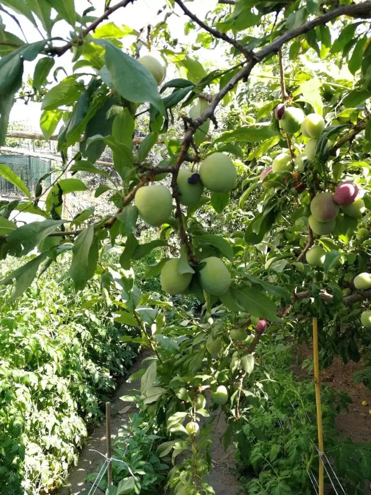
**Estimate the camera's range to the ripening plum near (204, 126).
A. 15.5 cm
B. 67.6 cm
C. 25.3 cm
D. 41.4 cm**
B.

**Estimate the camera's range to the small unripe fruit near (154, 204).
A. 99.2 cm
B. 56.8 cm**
B.

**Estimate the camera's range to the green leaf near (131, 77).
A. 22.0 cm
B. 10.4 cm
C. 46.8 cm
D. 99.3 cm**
C.

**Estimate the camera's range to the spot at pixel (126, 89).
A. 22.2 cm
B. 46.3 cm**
B.

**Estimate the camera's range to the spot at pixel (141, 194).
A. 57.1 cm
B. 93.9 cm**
A.

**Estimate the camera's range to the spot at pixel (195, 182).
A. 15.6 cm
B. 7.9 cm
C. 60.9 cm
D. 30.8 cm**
C.

